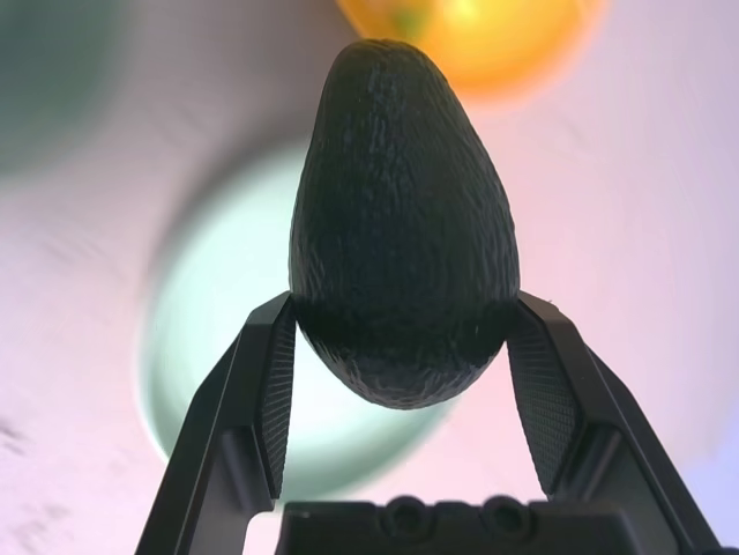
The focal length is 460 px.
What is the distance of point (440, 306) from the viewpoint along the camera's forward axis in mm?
96

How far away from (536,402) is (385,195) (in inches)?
2.26

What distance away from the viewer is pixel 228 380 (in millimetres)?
89

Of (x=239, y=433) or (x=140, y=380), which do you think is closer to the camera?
(x=239, y=433)

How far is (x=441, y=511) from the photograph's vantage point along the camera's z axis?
0.061 meters

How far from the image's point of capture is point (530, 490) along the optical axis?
398mm

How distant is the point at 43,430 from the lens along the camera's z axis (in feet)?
0.584

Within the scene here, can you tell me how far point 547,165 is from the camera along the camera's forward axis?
0.851ft

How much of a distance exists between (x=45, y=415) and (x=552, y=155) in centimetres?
27.7

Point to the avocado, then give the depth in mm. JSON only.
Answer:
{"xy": [401, 220], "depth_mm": 93}

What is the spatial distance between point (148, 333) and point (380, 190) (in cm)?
13.6

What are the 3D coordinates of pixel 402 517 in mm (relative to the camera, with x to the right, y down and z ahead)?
(5, 33, 62)

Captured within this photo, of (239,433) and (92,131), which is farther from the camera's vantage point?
(92,131)

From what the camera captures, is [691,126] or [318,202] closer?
[318,202]

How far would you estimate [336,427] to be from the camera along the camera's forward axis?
0.806ft

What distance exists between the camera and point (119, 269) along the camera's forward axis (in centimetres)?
17.2

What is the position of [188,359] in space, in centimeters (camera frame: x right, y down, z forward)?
(-7.6, 3.6, 19.7)

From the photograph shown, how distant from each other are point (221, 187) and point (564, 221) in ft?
0.695
